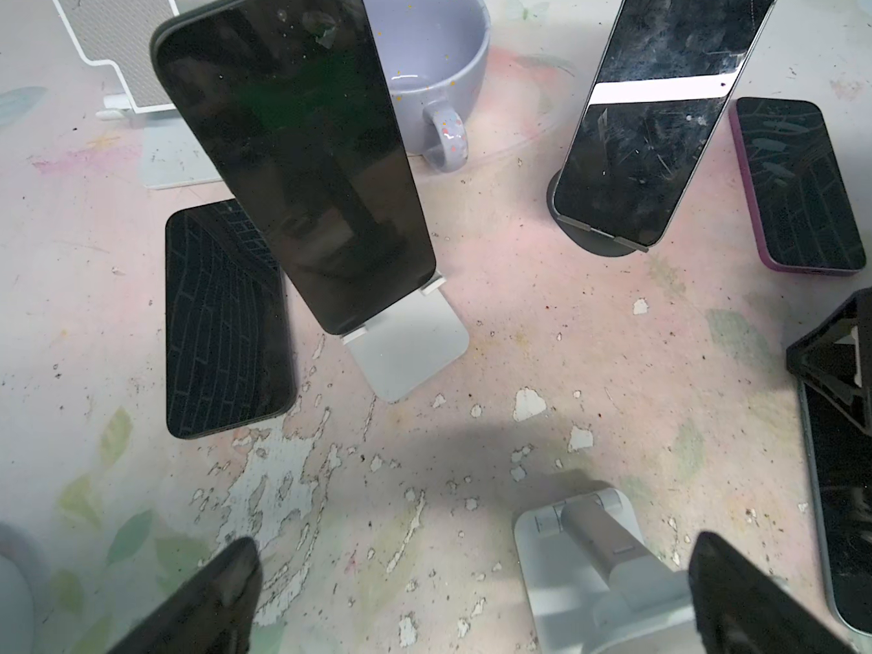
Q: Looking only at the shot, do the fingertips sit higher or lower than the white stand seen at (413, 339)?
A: Lower.
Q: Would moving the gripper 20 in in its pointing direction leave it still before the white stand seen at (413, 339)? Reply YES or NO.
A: NO.
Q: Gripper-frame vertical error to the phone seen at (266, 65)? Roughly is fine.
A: 9 cm up.
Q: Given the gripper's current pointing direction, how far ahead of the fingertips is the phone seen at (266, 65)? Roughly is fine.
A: 11 cm.
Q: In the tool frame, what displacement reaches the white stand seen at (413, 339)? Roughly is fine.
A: 3 cm left, 5 cm down and 17 cm forward.
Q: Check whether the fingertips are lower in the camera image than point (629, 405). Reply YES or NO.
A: YES.
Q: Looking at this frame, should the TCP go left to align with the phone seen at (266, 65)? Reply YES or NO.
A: YES.
